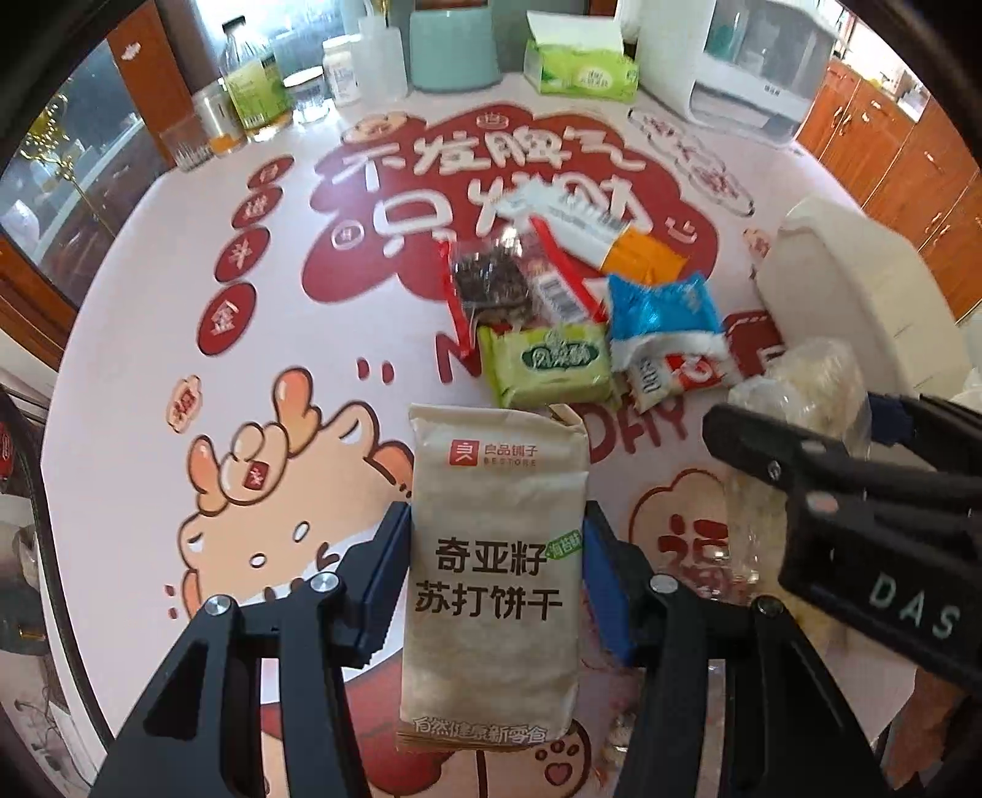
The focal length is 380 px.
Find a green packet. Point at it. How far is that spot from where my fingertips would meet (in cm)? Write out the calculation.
Where the fingertips would meet: pixel (487, 514), depth ≈ 13.1 cm
Green packet: pixel (540, 367), depth ≈ 17.7 cm
Forward = object depth - fingertip depth = 17.7 - 13.1 = 4.6 cm
Right of the fingertips ≈ 2.5 cm
Down from the fingertips ≈ -5.8 cm
Total distance = sqrt(forward^2 + right^2 + down^2) = sqrt(4.6^2 + 2.5^2 + (-5.8)^2) = 7.8 cm
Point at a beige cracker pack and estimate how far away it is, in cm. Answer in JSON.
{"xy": [499, 480], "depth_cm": 11.4}
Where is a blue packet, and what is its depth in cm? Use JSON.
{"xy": [683, 306], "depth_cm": 16.4}
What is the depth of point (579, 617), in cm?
10.0
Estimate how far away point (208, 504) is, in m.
0.168
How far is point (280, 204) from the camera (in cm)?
25.7
